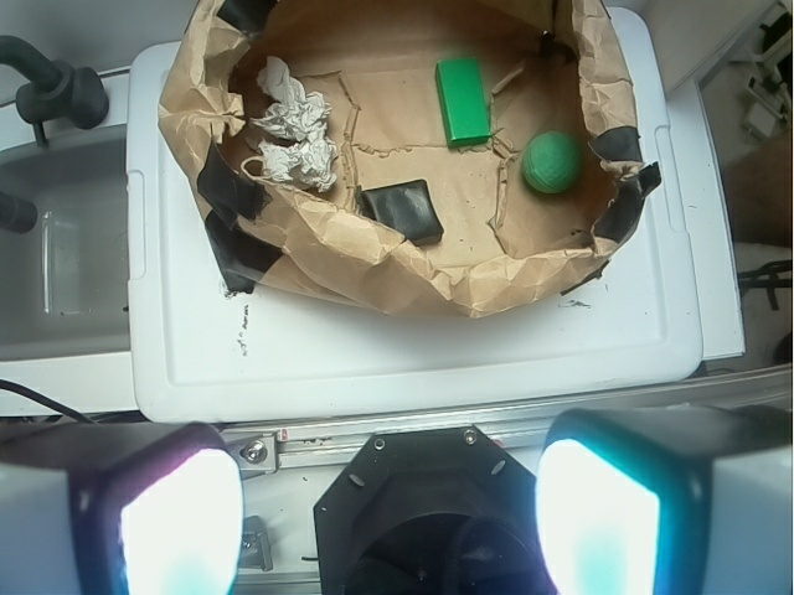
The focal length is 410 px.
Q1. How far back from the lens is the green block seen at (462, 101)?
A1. Maybe 28.6 cm.

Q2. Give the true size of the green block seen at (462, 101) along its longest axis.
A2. 6.5 cm end to end.

